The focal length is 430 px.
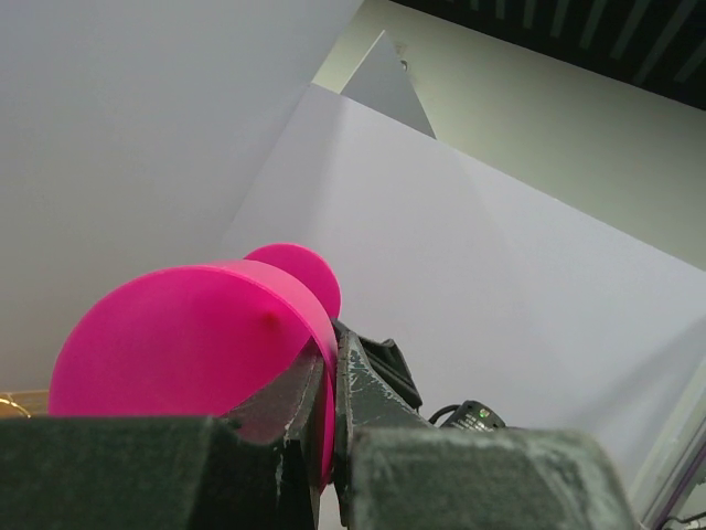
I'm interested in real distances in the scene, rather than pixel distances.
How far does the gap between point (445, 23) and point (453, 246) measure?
197.3 cm

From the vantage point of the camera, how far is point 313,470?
0.081m

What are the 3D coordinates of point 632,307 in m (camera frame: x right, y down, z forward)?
(0.541, 0.076, 0.838)

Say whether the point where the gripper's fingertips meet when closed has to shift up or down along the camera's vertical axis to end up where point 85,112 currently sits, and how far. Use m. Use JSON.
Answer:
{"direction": "up", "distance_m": 0.266}

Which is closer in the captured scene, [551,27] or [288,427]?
[288,427]

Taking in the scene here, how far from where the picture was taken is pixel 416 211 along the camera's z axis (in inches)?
37.66

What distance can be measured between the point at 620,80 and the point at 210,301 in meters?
2.580

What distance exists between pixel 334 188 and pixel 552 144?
5.115ft

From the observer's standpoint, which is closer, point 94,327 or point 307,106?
point 94,327

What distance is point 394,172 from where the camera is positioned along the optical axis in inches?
38.42

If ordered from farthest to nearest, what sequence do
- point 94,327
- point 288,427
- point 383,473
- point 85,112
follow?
point 85,112 → point 94,327 → point 288,427 → point 383,473

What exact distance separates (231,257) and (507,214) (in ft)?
2.150

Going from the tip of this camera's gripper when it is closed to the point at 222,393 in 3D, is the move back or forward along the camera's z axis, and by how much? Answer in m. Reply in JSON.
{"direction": "forward", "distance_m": 0.019}

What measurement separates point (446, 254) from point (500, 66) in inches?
69.81

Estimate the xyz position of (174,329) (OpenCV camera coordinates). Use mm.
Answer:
(-68, 22, 158)

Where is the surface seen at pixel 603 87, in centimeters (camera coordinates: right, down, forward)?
(122.7, -90.4, 212.1)

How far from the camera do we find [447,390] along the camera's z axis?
896 mm

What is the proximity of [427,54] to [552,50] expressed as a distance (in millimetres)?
644

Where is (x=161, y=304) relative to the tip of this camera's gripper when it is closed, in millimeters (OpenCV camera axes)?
(-63, -12, 6)

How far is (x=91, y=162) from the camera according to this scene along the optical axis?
702mm

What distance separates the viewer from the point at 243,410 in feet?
0.266

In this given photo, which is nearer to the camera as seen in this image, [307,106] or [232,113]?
[232,113]

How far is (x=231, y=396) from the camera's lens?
16.9 cm

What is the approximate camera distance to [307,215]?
40.08 inches

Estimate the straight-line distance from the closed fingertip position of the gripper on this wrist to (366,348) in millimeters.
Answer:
169

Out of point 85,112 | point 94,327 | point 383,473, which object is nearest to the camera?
point 383,473

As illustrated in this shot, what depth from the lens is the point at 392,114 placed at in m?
1.434
